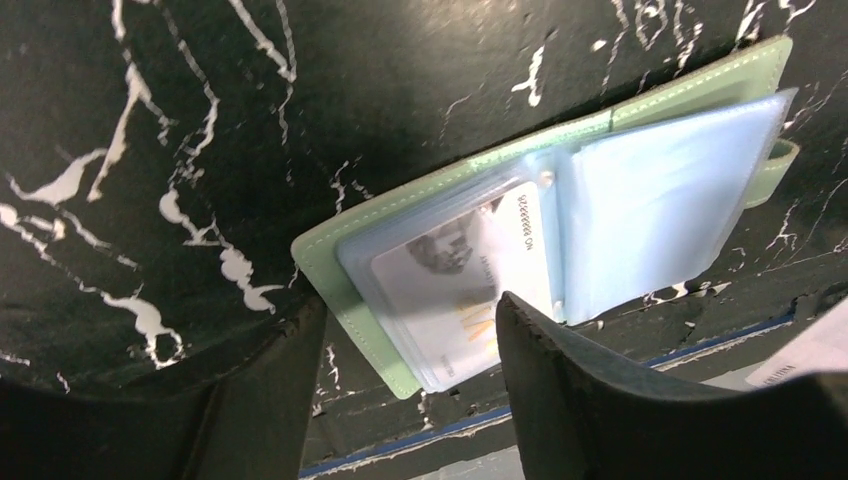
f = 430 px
Input: How much more must the gripper move forward for its fingers to be level with the sage-green folding card holder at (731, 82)?
Output: Approximately 3.7 centimetres.
Input: how far is the pale printed credit card at (446, 274) away from the gripper tips
Output: Approximately 1.8 centimetres.
Input: For the next grasp on the sage-green folding card holder, shift left or shift right?
Output: Right.
